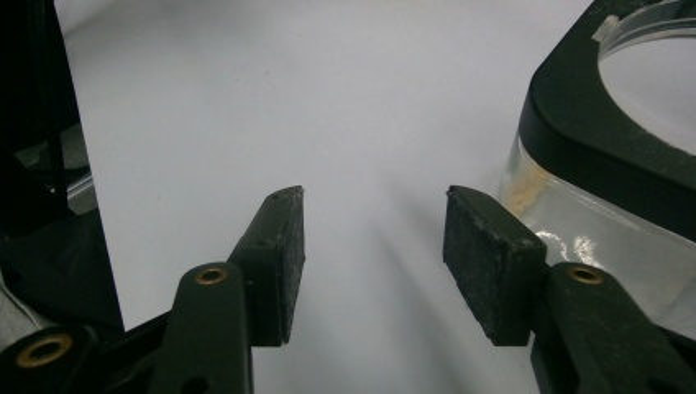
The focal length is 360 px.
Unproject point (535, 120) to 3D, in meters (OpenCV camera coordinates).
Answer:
(0.044, -0.018, 0.083)

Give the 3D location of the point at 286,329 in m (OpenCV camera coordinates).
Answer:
(-0.013, 0.029, 0.077)

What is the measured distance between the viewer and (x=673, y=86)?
0.551ft

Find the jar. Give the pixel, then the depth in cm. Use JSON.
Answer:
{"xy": [606, 164], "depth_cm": 7.4}

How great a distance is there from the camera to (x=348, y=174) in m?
0.18

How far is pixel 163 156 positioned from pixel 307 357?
0.15 metres

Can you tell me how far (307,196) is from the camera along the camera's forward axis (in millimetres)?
185

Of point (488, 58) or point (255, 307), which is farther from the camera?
point (488, 58)

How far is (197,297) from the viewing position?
63 mm

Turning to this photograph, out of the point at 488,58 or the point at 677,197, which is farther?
the point at 488,58

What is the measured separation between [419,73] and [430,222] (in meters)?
0.10

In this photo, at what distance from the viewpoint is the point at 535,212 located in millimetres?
153

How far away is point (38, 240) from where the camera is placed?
0.881 feet

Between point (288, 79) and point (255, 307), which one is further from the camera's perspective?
point (288, 79)

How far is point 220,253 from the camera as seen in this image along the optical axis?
0.18 m

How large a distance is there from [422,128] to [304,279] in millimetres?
98

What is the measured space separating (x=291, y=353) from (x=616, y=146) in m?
0.13

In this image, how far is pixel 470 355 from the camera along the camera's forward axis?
0.436 feet
